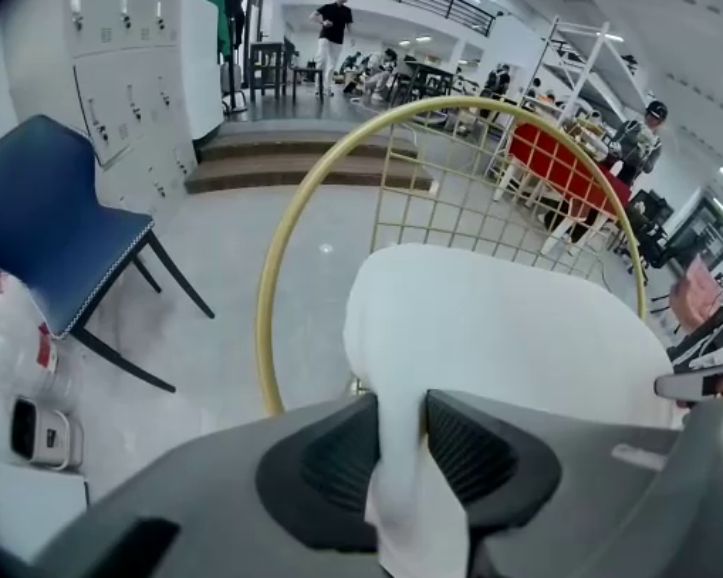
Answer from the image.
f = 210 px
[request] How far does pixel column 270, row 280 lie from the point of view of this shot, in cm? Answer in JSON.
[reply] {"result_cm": 15.7}
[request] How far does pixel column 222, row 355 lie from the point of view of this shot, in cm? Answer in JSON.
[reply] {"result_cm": 66.1}
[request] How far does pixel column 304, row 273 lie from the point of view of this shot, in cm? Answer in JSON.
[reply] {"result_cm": 90.6}
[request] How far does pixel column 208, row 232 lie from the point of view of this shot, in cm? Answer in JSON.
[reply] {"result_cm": 100.4}
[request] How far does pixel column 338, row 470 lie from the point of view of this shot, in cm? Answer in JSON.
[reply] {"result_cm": 6.4}
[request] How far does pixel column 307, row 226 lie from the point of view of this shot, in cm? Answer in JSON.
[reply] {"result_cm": 109.5}
